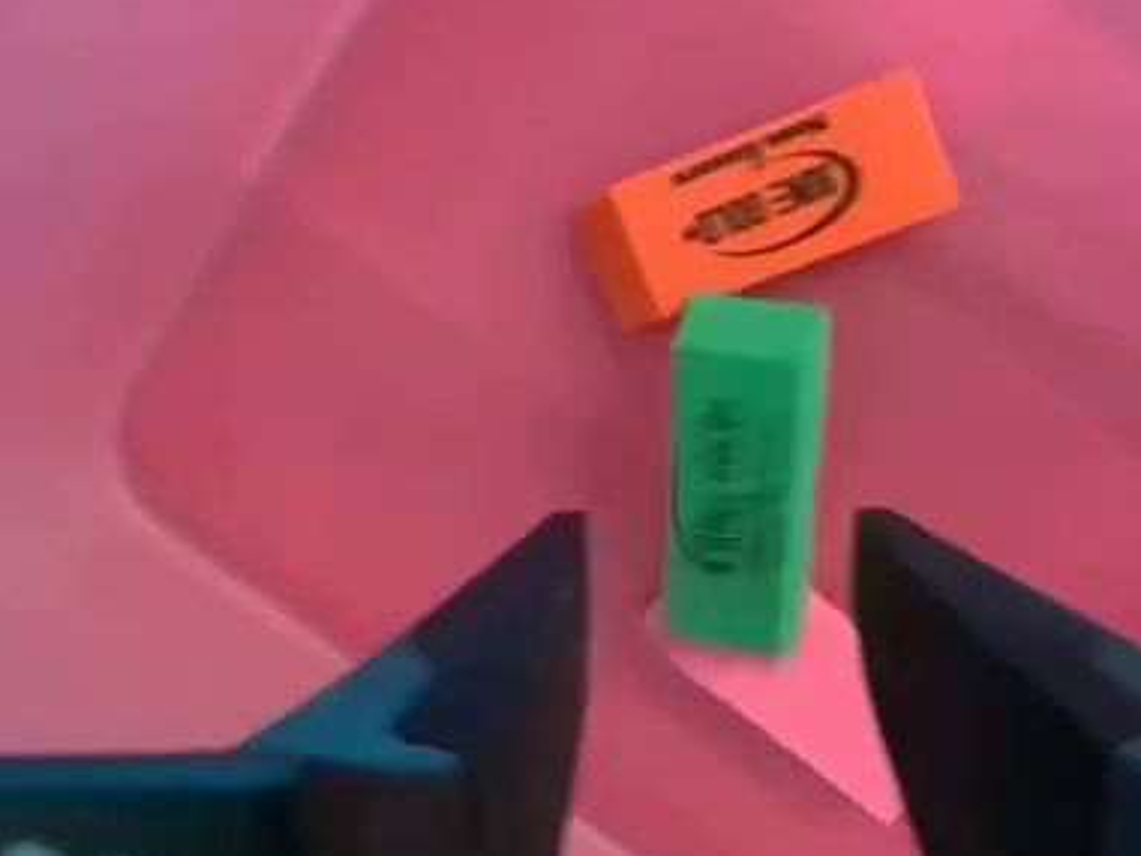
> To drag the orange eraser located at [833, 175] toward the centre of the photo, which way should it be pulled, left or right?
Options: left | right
left
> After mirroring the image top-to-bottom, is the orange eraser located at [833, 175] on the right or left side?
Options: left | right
right
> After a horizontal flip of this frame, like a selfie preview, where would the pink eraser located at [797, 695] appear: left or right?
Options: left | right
left
